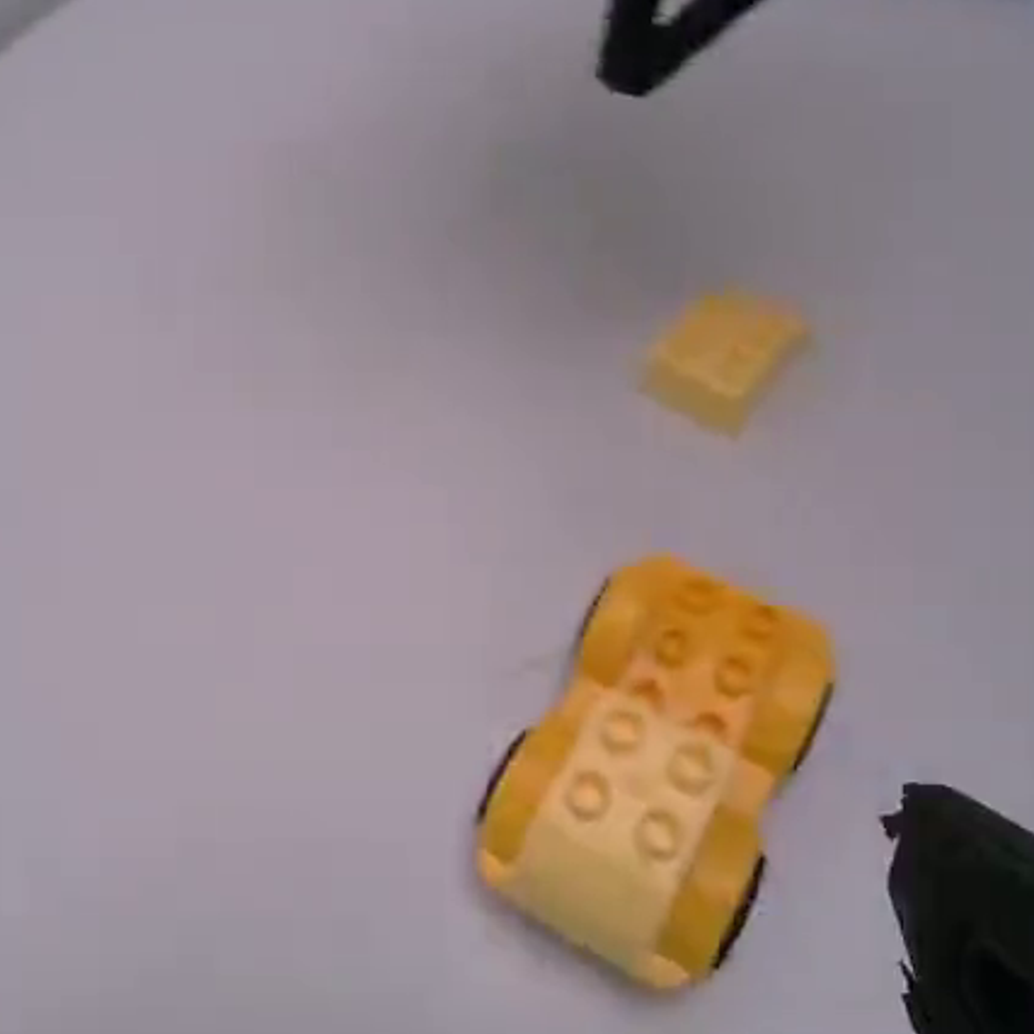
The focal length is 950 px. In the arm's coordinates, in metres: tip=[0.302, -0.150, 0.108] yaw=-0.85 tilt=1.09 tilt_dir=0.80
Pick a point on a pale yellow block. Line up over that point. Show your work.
Pale yellow block: at (717, 357)
Where the gripper would land: (535, 1027)
Offset right in the image: about 0.069 m
Offset up in the image: about 0.175 m
Image right, in the arm's axes = (cos(yaw), sin(yaw)) = (cos(-0.85), sin(-0.85)) = (0.660, -0.751)
Image up, in the arm's axes = (-sin(yaw), cos(yaw)) = (0.751, 0.660)
Move = offset right * image right + offset up * image up = 0.069 * (0.660, -0.751) + 0.175 * (0.751, 0.660) = (0.177, 0.064) m
Target = tip + move = (0.302, -0.150) + (0.177, 0.064) = (0.479, -0.086) m
Distance to move = sqrt(0.177^2 + 0.064^2) = 0.188 m
Lined up already (within 0.02 m)? 0.188 >= 0.02, so no
